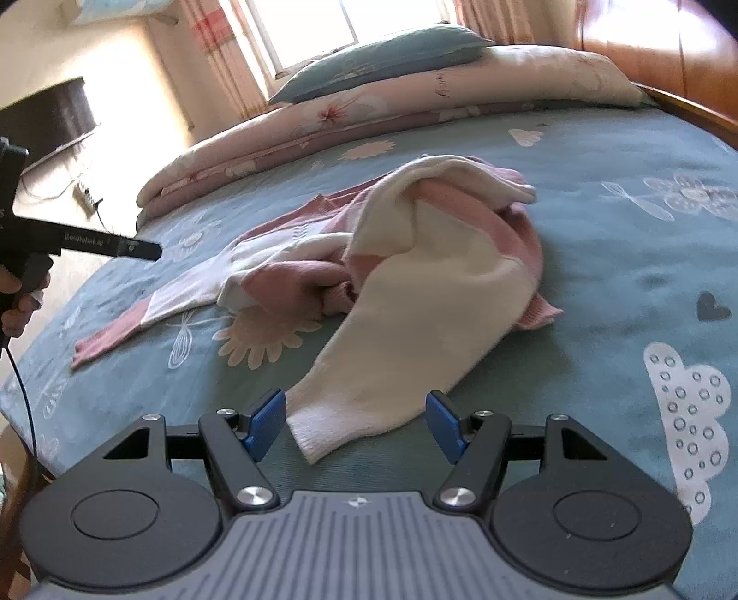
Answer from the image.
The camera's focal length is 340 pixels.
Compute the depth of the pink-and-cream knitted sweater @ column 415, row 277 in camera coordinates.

10 inches, roughly.

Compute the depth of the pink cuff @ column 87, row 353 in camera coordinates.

19 inches, roughly.

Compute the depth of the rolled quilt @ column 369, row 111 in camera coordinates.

33 inches, roughly.

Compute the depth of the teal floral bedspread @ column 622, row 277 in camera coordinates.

9 inches, roughly.

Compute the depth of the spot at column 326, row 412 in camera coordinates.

9 inches, roughly.

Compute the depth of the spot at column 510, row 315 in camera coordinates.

8 inches, roughly.

